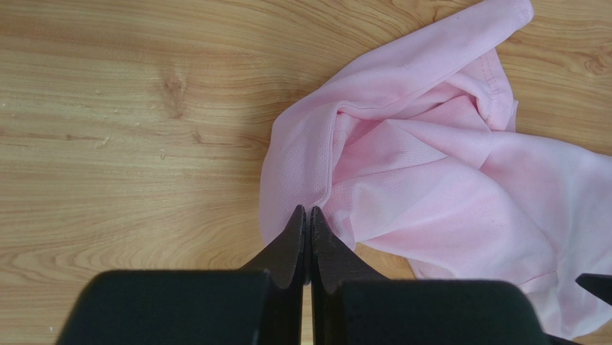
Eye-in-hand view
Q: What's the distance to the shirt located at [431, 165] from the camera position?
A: I'd say 21.3 centimeters.
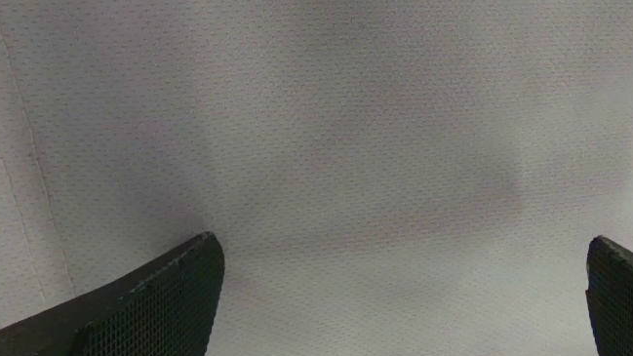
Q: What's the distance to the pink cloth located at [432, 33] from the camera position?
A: I'd say 14.4 centimeters.
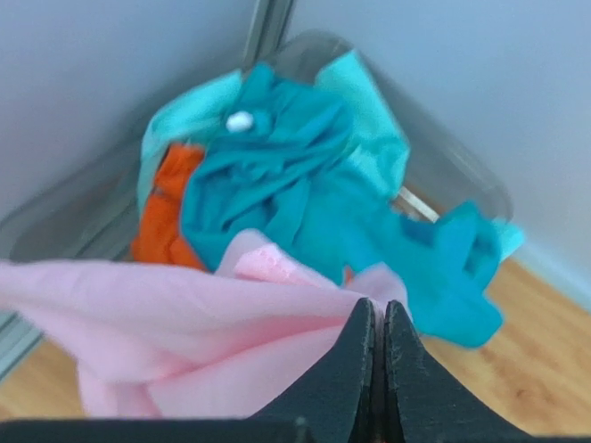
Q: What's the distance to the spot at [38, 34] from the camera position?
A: I'd say 37.7 centimeters.
